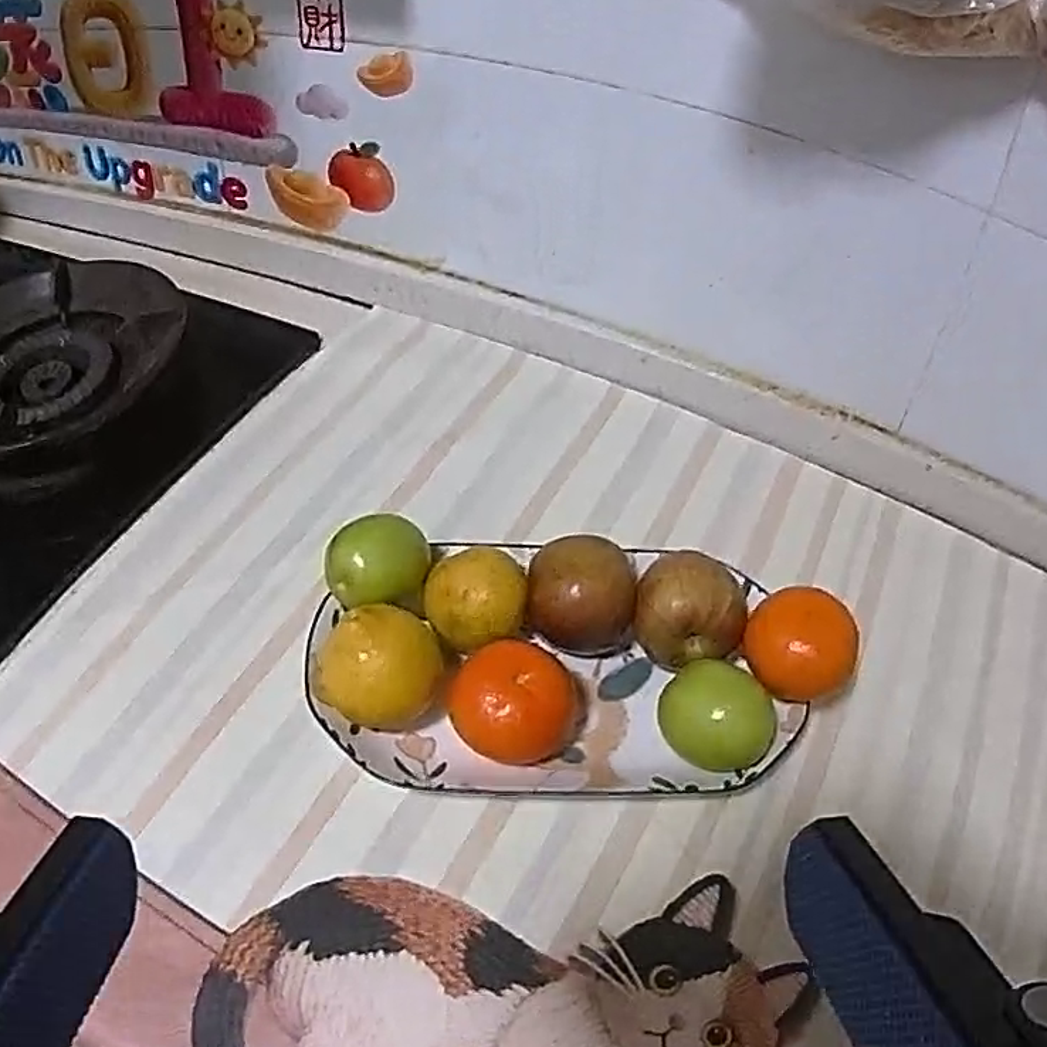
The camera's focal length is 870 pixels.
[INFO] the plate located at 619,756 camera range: 0.456 m
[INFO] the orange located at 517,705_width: 0.065 m
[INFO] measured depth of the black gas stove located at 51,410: 0.598 m
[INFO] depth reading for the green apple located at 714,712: 0.421 m
